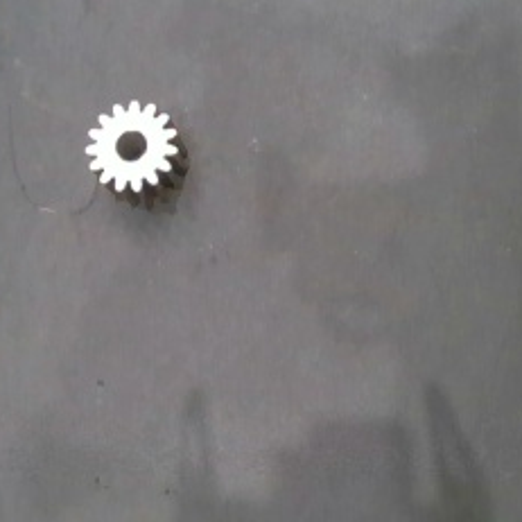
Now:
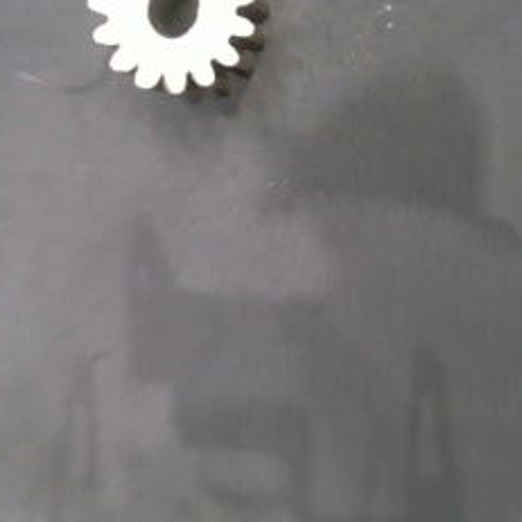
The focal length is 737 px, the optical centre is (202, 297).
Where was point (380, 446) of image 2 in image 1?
[300, 412]
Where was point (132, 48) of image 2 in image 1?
[110, 169]
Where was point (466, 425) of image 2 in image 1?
[354, 385]
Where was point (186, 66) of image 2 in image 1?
[142, 174]
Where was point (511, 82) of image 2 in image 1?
[331, 169]
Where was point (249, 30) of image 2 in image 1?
[175, 152]
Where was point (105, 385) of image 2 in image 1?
[105, 405]
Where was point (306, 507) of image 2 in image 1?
[258, 470]
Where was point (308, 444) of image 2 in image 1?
[251, 420]
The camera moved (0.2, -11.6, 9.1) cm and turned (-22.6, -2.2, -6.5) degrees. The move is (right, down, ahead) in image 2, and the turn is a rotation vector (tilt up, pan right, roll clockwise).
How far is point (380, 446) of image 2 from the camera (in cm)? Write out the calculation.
Match in image 1: (300, 412)
Lens distortion: small
With the camera's turn undone = (300, 412) rotated by (22.6, 2.2, 6.5) degrees = (334, 130)
Parallax in y = 130 - 446 = -316 px
Pixels from centre = 130 - 297 = -167 px
Depth = (focal length * move down - pixels from centre * move ahead) / parallax = (737 * (-11.6) - (-167) * 9.1) / (-316) = (-8549.2 - (-1519.7)) / (-316) = -7029.5 / (-316) = 22.2 cm
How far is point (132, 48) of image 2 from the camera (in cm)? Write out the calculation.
Match in image 1: (110, 169)
Lens distortion: small
With the camera's turn undone = (110, 169) rotated by (22.6, 2.2, 6.5) degrees = (162, -180)
Parallax in y = -180 - 48 = -228 px
Pixels from centre = -180 - 297 = -477 px
Depth = (focal length * move down - pixels from centre * move ahead) / parallax = (737 * (-11.6) - (-477) * 9.1) / (-228) = (-8549.2 - (-4340.7)) / (-228) = -4208.5 / (-228) = 18.5 cm
